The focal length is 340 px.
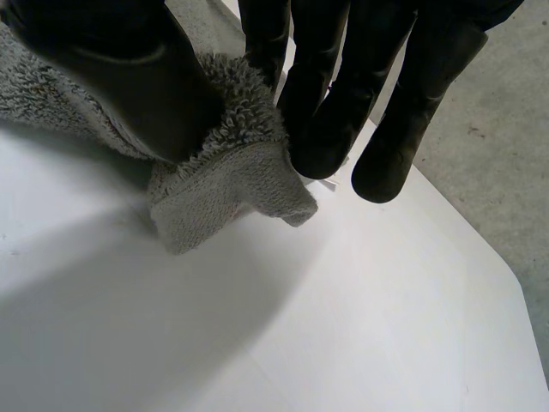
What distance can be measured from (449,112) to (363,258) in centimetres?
41.7

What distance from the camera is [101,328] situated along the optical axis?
12.8 centimetres

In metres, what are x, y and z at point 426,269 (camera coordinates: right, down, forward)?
(0.158, 0.067, 0.343)

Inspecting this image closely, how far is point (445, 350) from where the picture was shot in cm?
26.6

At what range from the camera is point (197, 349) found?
0.474 feet

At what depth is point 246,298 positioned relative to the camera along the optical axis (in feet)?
0.578

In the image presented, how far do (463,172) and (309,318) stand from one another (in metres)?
0.507

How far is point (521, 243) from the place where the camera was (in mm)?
566

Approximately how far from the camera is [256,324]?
6.73 inches

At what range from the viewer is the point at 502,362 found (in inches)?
12.80

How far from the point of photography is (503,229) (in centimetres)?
57.4

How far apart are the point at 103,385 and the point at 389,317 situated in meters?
0.193

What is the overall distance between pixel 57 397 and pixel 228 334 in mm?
70

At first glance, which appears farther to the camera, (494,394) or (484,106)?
(484,106)

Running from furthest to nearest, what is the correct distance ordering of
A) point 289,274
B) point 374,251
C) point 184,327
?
point 374,251
point 289,274
point 184,327

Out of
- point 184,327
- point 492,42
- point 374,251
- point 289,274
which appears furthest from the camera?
point 492,42

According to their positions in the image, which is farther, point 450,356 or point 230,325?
point 450,356

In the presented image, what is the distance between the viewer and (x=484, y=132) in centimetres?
54.8

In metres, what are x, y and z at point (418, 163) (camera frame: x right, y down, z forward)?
(0.266, -0.072, 0.611)

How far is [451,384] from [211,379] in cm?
19.5

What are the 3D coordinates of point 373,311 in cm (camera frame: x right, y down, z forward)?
(7.2, 7.6, 23.7)

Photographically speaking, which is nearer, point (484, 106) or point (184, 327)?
point (184, 327)

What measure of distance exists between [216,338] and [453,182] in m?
0.567
